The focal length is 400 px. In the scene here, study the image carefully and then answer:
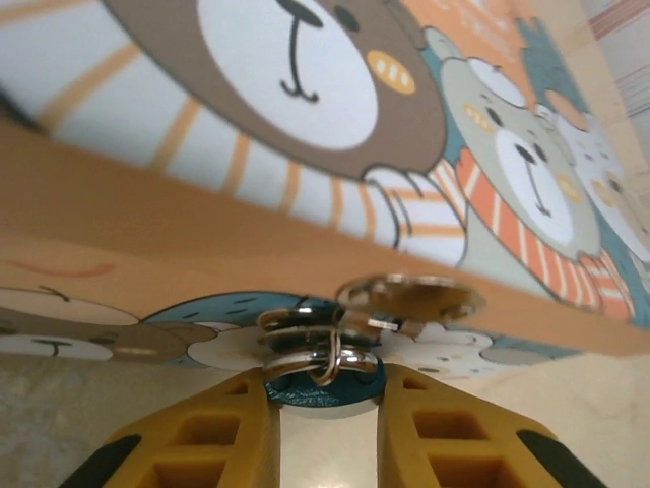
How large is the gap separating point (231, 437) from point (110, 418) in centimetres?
5.0

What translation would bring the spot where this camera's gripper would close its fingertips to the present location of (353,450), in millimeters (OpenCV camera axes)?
(11, 39, 44)

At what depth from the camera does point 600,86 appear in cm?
40.7

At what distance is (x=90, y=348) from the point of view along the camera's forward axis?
9.2 centimetres

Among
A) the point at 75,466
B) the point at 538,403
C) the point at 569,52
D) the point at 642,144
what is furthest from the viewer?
the point at 642,144

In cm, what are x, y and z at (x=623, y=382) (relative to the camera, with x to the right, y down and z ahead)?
(20.4, 9.5, 26.4)

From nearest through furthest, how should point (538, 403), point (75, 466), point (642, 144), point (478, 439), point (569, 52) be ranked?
point (478, 439)
point (75, 466)
point (538, 403)
point (569, 52)
point (642, 144)

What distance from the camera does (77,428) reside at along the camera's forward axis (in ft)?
0.316

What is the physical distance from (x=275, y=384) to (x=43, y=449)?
0.060 m

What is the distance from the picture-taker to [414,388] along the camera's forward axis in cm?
8.1

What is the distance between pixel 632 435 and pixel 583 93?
29.5 centimetres

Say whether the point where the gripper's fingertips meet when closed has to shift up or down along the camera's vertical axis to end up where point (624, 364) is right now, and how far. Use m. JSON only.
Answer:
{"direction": "down", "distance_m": 0.051}

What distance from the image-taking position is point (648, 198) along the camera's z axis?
1.308ft

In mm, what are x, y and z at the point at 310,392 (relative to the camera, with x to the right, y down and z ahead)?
(-2, 30, 79)

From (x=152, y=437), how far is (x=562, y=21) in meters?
0.492

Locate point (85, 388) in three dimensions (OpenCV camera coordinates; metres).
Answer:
(-0.060, 0.037, 0.099)

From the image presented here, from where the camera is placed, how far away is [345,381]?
8.0 centimetres

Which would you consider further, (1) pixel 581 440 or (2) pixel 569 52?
(2) pixel 569 52

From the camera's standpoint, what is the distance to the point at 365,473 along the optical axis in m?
0.138

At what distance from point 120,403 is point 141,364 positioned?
0.011 meters

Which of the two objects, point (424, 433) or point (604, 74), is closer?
point (424, 433)

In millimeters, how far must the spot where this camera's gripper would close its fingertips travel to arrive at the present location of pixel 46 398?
67

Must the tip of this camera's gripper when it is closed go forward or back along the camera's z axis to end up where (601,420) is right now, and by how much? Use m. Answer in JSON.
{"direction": "forward", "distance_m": 0.142}

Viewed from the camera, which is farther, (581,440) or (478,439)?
(581,440)

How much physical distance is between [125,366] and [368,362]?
68 mm

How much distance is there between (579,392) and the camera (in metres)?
0.230

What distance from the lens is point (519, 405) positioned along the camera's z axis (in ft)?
0.643
